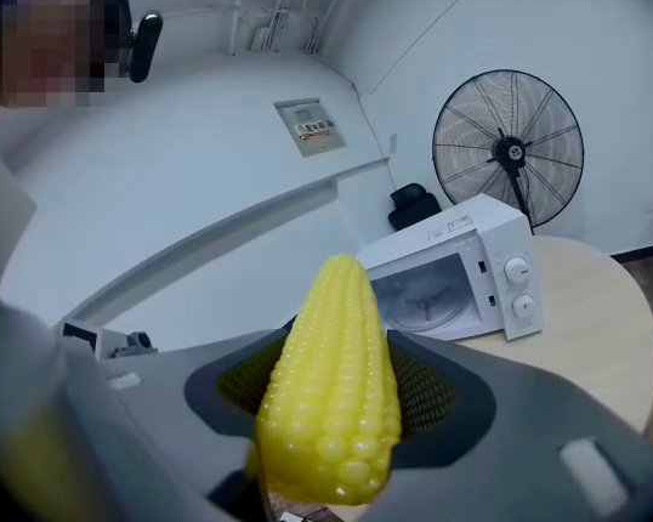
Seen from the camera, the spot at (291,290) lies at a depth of 1.240 m.
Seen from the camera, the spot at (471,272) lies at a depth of 0.284 m.
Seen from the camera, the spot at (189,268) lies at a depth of 0.992 m.
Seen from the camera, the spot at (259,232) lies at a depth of 1.185 m.
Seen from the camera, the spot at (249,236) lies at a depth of 1.160 m.
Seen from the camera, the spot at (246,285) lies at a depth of 1.129 m.
